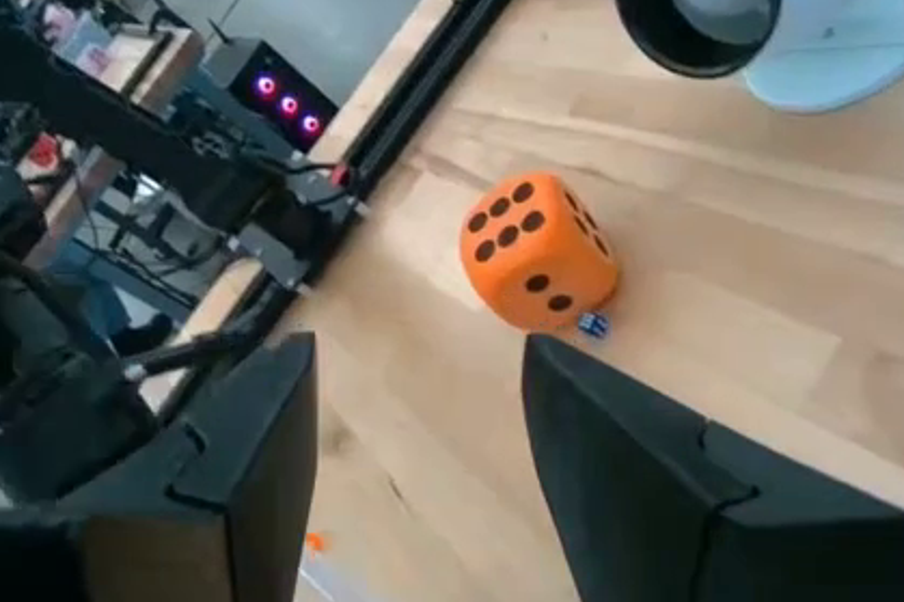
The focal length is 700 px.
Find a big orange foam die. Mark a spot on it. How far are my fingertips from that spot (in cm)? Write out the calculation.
Where the fingertips would meet: pixel (432, 363), depth: about 10.9 cm
Big orange foam die: pixel (536, 247), depth: about 44.6 cm
Forward = object depth - fingertip depth = 44.6 - 10.9 = 33.7 cm
Right of the fingertips: about 9.9 cm
Down from the fingertips: about -1.7 cm
Total distance = sqrt(forward^2 + right^2 + down^2) = sqrt(33.7^2 + 9.9^2 + (-1.7)^2) = 35.2 cm
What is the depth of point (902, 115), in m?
0.40
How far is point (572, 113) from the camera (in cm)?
61.0
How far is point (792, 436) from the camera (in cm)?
35.6
